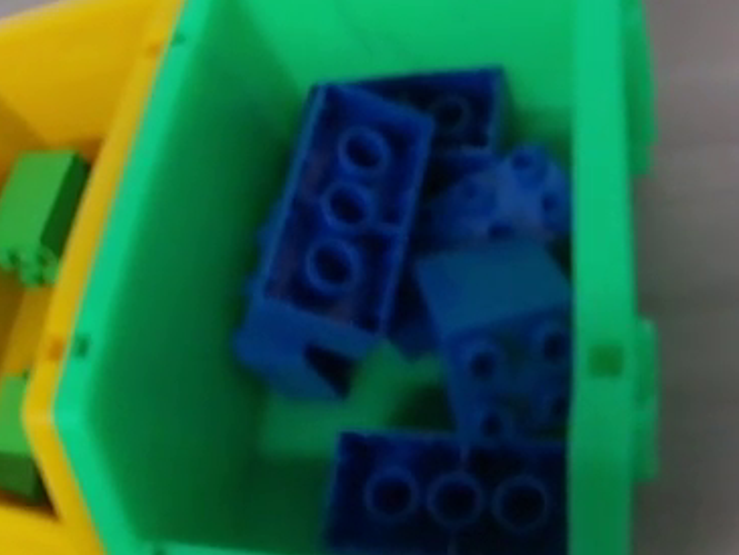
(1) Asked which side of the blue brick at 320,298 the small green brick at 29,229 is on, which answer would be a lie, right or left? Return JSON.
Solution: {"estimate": "right"}
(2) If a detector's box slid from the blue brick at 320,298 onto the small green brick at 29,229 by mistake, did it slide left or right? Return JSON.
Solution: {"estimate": "left"}
